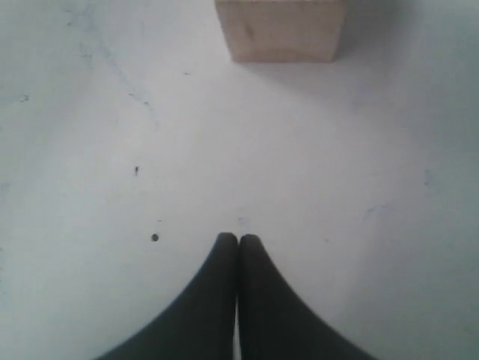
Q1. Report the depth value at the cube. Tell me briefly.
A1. Somewhere near 19.8 centimetres.

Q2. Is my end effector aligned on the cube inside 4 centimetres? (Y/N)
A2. N

